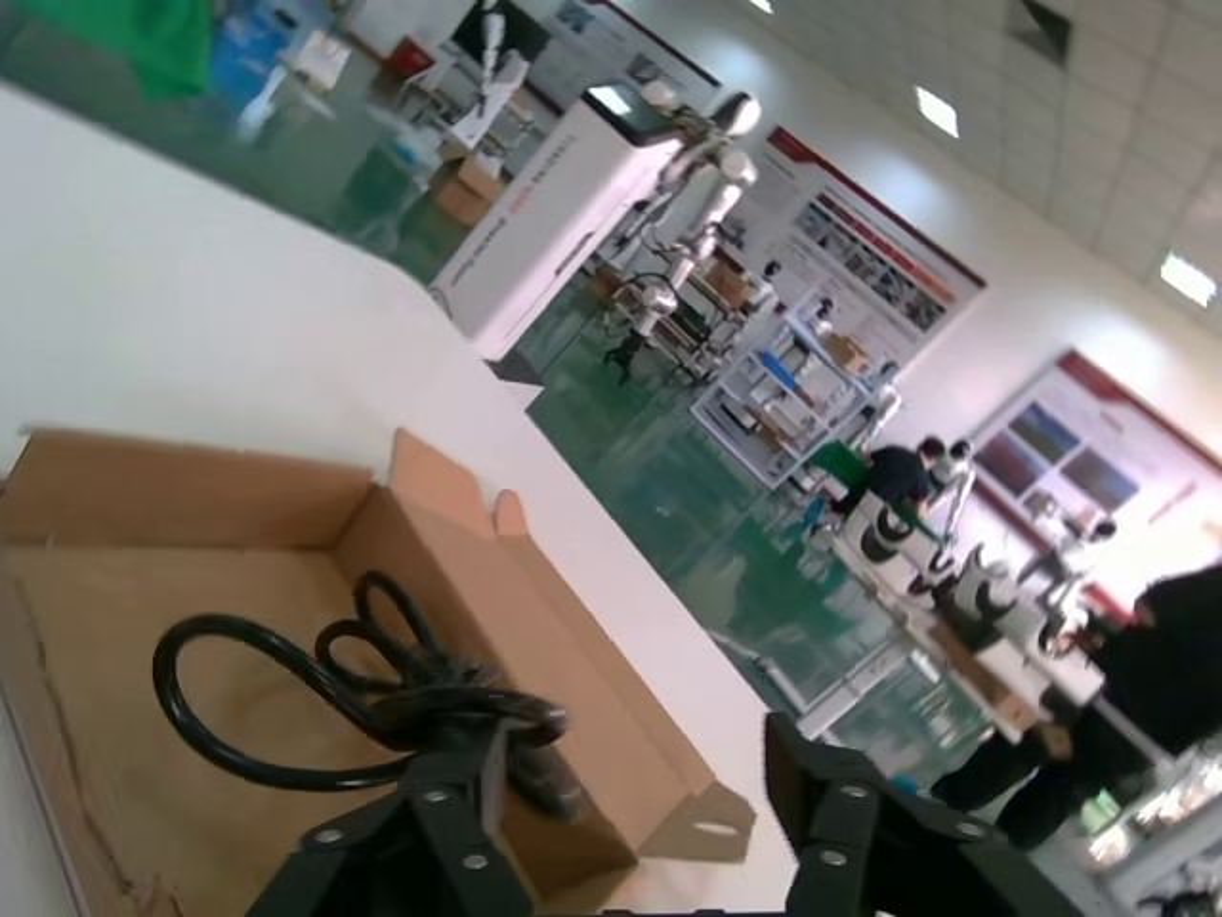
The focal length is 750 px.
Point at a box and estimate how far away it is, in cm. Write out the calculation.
Pixel: (464, 190)
Opposite edges: (447, 211), (482, 168)
Apparent size = sqrt((482 - 447)^2 + (211 - 168)^2) = 55 px
Real size: about 39.1 cm
Distance = focal length * real size / apparent size = 750 * 39.1 / 55 = 533.2 cm
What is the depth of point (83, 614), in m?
0.276
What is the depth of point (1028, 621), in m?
1.489
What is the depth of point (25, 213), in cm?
47.6
